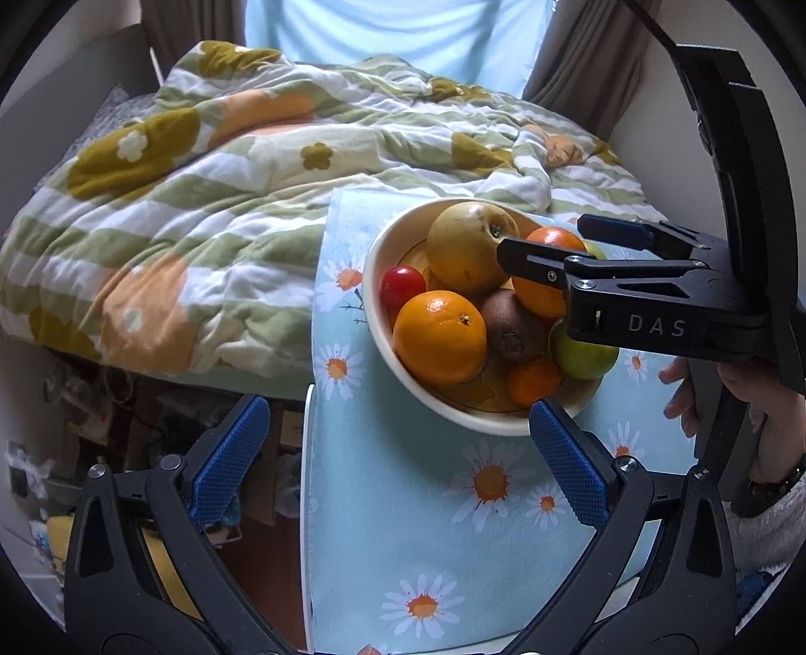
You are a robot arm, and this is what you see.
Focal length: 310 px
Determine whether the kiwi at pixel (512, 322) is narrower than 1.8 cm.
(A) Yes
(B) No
(B)
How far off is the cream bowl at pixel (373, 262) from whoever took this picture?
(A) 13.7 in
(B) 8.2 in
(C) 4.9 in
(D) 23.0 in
(B)
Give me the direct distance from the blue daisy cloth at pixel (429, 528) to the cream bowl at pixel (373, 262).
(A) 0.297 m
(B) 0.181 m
(B)
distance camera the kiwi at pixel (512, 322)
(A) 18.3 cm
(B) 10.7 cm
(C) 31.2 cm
(A)
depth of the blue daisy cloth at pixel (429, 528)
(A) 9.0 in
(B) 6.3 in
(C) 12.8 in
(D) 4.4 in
(B)
